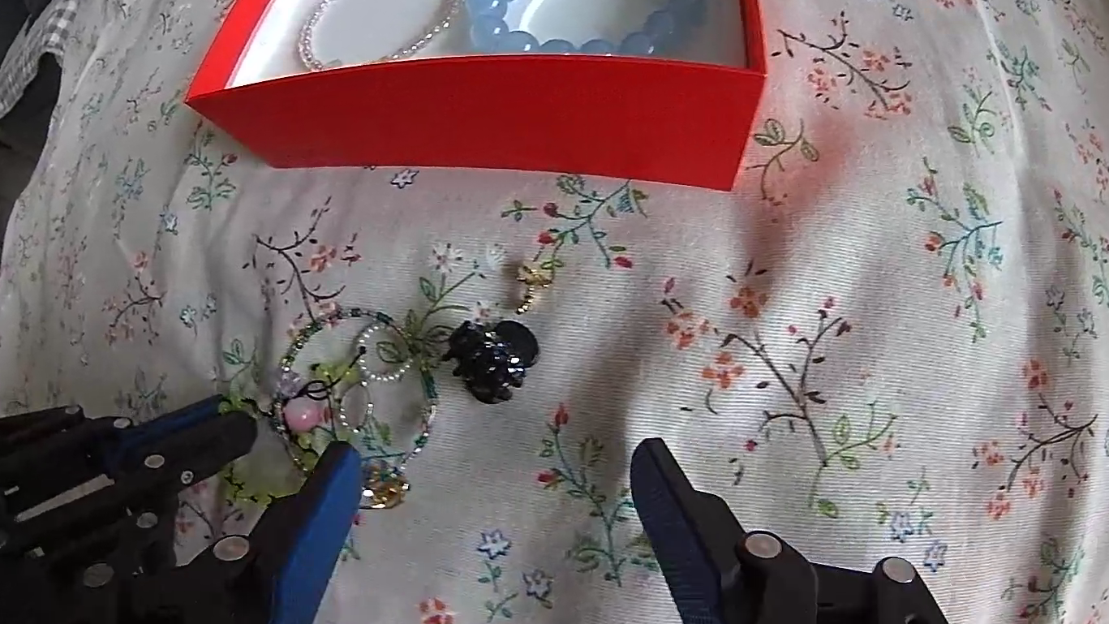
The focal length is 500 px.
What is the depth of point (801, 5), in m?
0.137
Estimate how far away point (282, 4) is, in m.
0.158
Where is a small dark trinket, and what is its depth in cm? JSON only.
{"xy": [493, 358], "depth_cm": 13.4}
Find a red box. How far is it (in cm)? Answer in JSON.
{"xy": [606, 116], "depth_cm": 11.6}
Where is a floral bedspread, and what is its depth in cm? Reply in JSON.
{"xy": [881, 343], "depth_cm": 11.2}
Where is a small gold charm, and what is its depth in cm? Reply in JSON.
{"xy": [534, 281], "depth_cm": 14.6}
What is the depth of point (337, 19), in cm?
15.2
